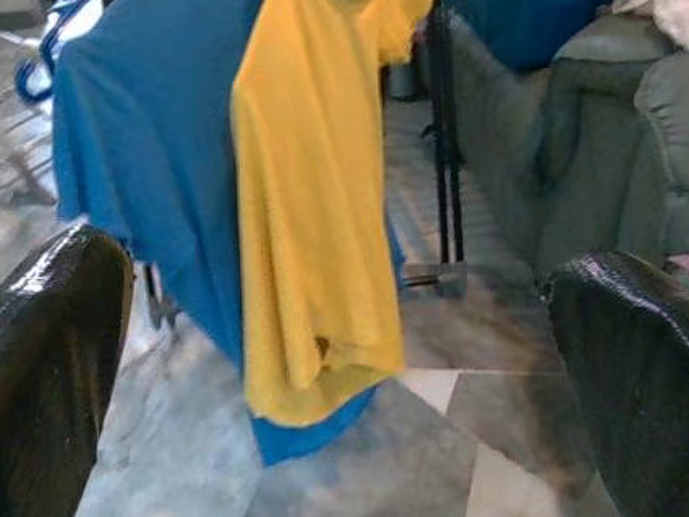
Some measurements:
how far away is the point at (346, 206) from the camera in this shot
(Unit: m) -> Approx. 0.708 m
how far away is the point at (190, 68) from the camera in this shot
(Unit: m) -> Approx. 0.600 m
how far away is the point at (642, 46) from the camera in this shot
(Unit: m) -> Approx. 0.848 m
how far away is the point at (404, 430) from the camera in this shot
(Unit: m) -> Approx. 1.074 m
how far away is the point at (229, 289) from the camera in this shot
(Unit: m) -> Approx. 0.708 m
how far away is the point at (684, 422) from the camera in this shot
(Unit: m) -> Approx. 0.074 m
